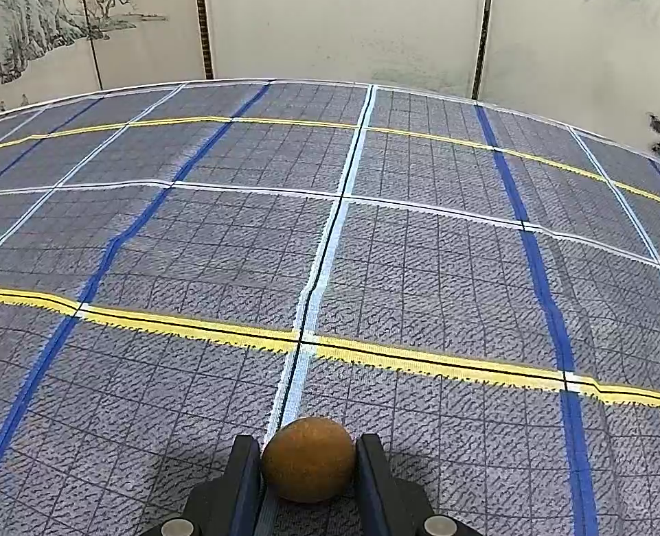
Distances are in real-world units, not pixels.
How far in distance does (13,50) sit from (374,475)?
1.476 metres

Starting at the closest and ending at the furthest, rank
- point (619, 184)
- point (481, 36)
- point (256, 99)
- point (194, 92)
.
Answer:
point (619, 184), point (256, 99), point (194, 92), point (481, 36)

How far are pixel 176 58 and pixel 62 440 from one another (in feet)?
2.838

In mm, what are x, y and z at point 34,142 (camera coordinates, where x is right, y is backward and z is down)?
(-294, -342, -143)

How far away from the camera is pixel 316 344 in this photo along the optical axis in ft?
0.506

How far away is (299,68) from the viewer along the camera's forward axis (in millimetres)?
718

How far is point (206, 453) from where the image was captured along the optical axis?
11.9 cm

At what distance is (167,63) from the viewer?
31.41 inches

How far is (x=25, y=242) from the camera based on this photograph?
0.207 m

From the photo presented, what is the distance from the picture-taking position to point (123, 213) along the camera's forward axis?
0.223 metres

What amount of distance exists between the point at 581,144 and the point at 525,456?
13.53 inches

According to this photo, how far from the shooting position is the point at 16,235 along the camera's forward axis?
0.214m

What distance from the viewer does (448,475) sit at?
4.54 inches

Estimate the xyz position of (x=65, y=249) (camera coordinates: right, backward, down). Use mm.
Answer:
(-143, -198, -16)

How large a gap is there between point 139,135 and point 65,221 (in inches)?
4.90

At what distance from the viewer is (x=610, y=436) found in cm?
12.3

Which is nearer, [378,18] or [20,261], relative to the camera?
[20,261]

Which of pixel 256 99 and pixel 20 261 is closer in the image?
pixel 20 261

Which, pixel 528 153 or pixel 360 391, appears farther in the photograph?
pixel 528 153

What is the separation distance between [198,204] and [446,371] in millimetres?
159

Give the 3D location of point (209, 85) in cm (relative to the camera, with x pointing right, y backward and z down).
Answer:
(-12.4, -41.6, -20.3)

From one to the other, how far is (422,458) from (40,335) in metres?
0.164

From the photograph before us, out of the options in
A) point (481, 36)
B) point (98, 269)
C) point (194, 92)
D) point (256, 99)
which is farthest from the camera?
point (481, 36)
